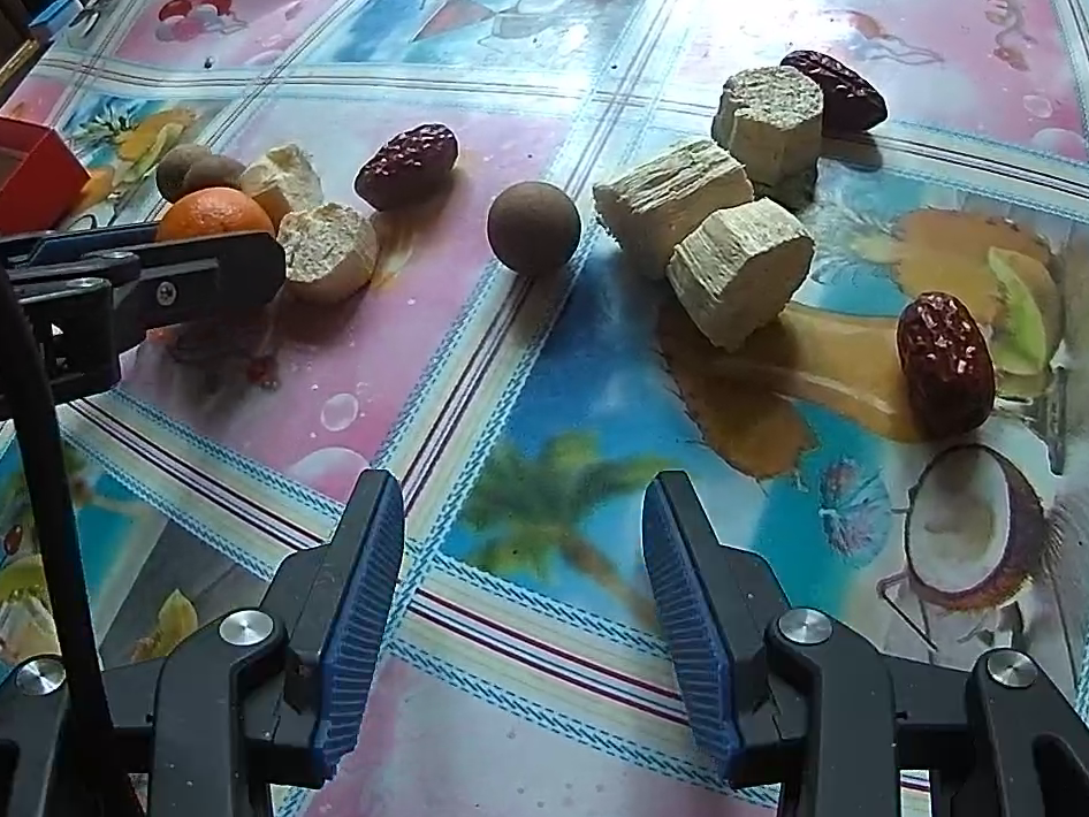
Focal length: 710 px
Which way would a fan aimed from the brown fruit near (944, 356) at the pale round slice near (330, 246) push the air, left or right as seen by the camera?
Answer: left
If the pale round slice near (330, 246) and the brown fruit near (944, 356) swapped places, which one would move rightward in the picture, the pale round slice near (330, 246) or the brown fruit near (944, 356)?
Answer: the pale round slice
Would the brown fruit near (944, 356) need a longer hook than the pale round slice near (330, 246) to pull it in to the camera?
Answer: no
